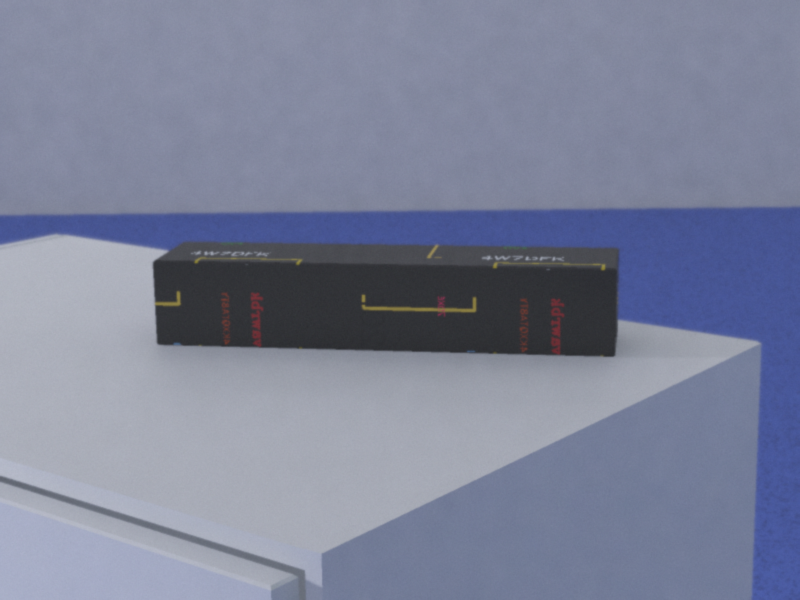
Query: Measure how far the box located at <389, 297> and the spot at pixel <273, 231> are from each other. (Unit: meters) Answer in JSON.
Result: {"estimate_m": 3.48}
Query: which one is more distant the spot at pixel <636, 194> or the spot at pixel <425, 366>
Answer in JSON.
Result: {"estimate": "spot at pixel <636, 194>"}
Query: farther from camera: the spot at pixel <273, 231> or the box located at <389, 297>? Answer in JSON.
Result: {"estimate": "spot at pixel <273, 231>"}
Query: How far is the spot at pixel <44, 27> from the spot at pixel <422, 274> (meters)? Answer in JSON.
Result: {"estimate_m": 3.89}
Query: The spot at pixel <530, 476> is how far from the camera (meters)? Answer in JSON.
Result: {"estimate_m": 0.53}
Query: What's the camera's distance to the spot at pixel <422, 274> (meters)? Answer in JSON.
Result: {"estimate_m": 0.66}
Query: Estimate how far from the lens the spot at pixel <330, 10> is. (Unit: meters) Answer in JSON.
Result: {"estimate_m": 4.30}
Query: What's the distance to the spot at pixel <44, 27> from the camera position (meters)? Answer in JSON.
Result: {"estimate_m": 4.33}
